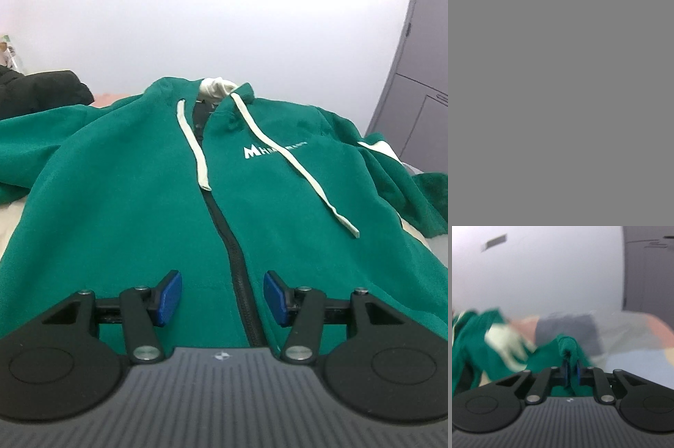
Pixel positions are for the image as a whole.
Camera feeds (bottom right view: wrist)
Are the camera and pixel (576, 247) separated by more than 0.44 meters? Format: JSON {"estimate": true}
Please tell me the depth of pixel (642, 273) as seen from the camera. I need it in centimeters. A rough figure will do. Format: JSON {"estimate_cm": 86}
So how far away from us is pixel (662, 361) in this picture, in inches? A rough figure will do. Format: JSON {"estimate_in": 7}
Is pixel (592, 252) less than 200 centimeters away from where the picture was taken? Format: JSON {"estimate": true}
